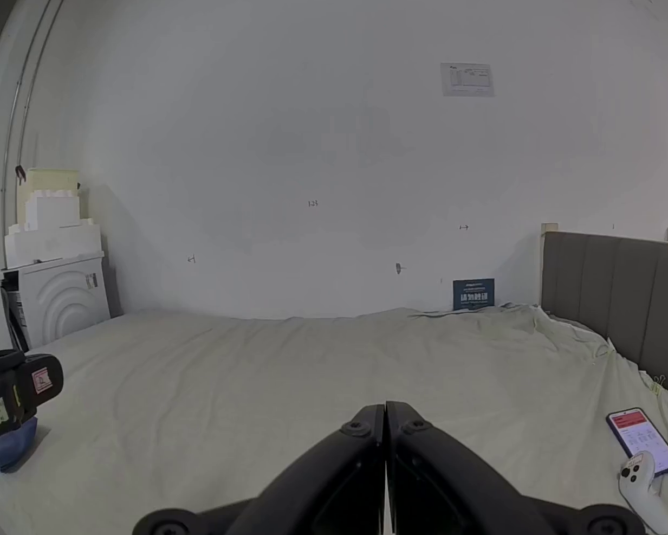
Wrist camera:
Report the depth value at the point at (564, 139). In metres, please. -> Approximately 0.981 metres.
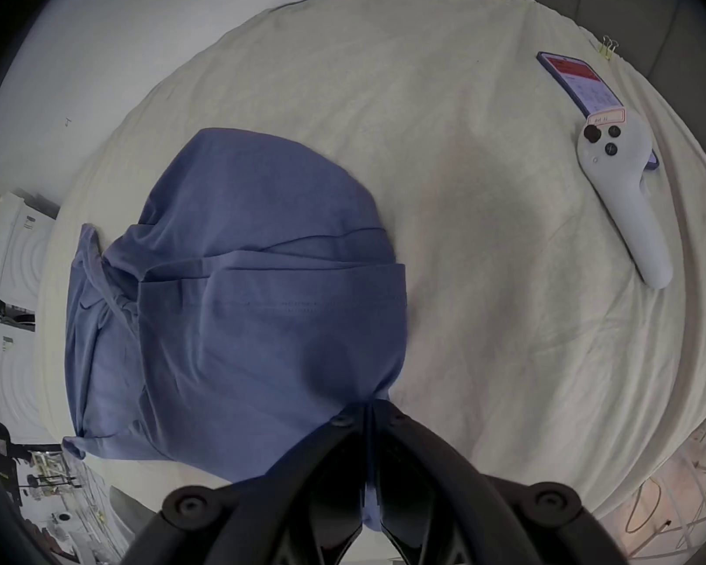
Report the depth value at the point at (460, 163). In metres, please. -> Approximately 0.136 metres.
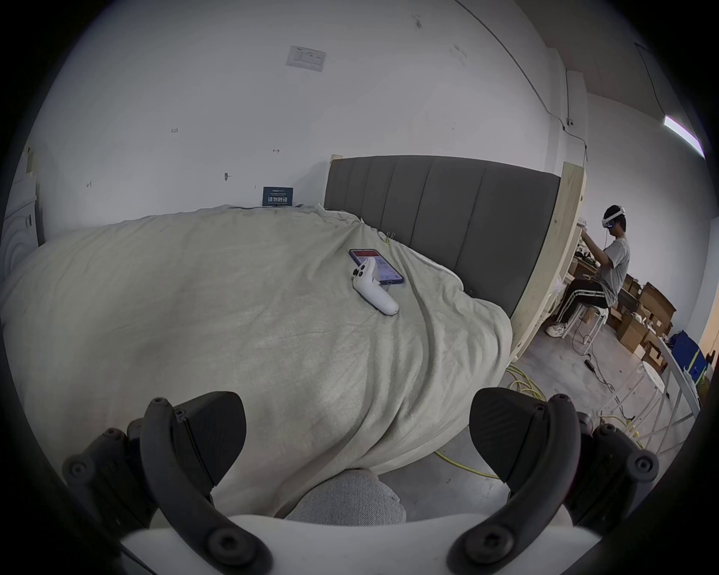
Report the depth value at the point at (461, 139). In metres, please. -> Approximately 1.481 metres.
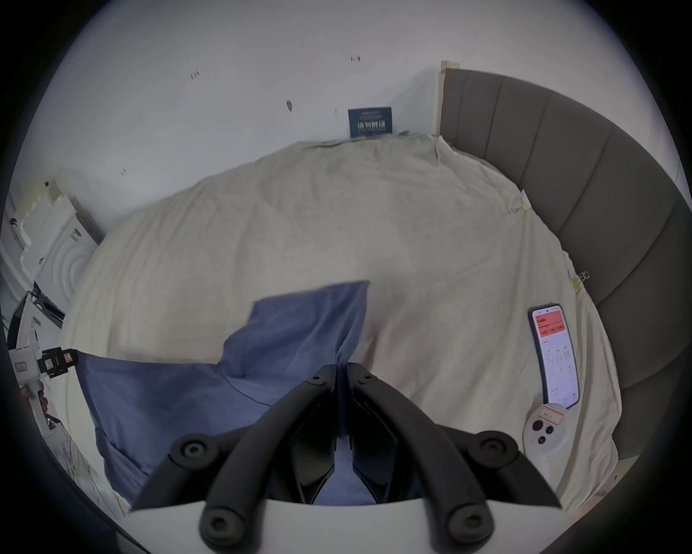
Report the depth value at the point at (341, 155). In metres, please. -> Approximately 0.560 metres.
